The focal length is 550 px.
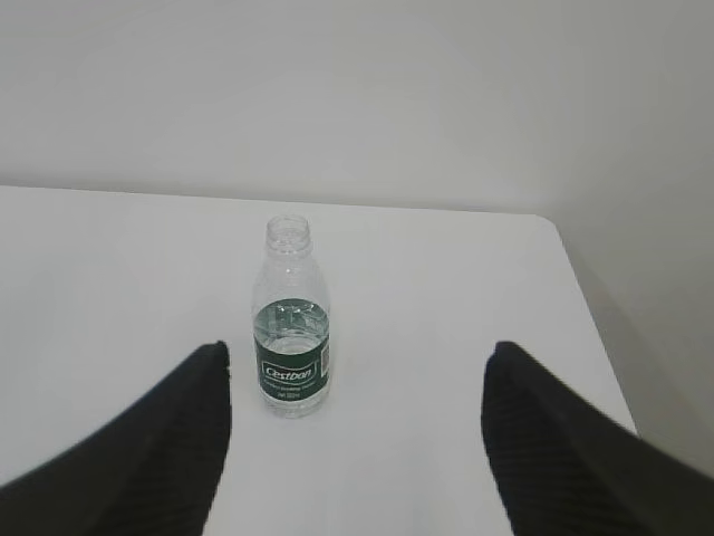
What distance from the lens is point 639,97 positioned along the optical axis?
60.1cm

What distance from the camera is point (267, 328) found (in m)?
0.39

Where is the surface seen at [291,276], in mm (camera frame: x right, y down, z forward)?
(-47, 19, 375)

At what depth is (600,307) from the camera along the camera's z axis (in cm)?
81.9

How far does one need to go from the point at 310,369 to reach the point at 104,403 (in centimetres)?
17.4

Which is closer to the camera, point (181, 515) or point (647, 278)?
point (181, 515)

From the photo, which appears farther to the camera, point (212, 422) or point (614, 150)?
point (614, 150)

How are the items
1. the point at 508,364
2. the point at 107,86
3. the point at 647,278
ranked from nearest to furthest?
the point at 508,364 → the point at 107,86 → the point at 647,278

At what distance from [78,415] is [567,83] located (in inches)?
22.19

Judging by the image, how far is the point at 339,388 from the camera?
1.547 ft

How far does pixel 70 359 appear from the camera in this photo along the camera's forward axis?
475 mm

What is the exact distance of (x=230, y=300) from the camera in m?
0.54

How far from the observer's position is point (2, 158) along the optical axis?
67.5cm

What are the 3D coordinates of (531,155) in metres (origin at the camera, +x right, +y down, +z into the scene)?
(0.205, -0.111, 0.657)

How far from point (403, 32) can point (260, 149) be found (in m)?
0.22

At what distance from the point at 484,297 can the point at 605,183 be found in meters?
0.24

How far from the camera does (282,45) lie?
57.5 centimetres
